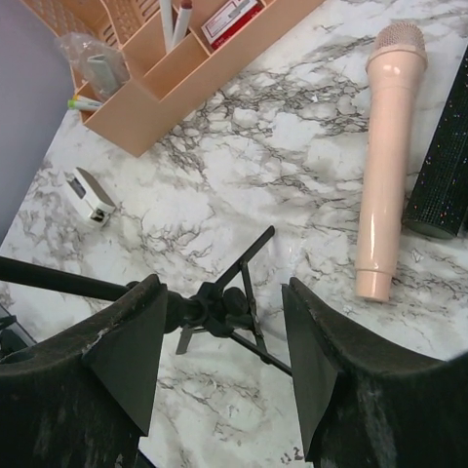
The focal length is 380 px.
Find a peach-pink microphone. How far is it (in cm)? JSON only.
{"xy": [398, 60], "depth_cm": 30.7}
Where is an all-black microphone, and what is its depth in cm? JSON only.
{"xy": [440, 202], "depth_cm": 26.6}
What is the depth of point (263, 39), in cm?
43.7
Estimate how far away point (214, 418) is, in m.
0.348
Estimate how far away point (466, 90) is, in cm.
27.8
